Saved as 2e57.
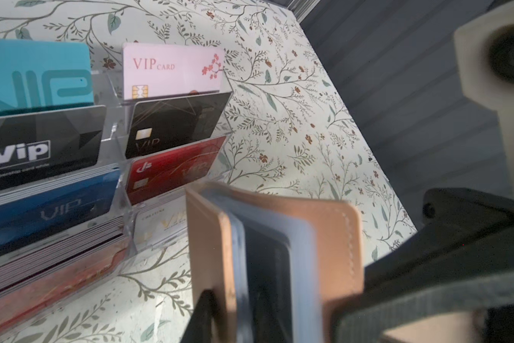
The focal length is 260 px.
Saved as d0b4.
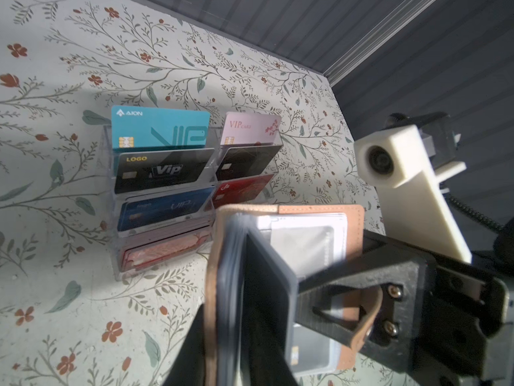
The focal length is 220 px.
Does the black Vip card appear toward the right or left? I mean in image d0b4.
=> Left
